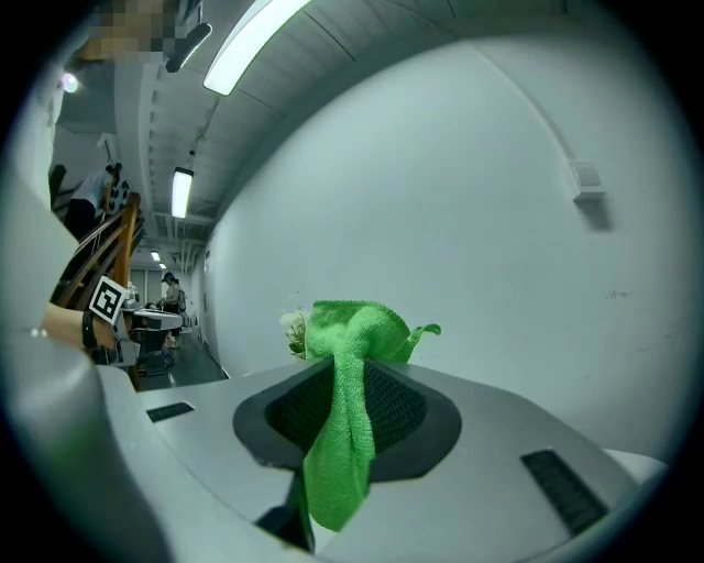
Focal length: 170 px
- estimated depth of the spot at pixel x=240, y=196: 138.8cm
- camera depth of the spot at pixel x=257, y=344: 96.9cm
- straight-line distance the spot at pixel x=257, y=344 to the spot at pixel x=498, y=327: 121.9cm
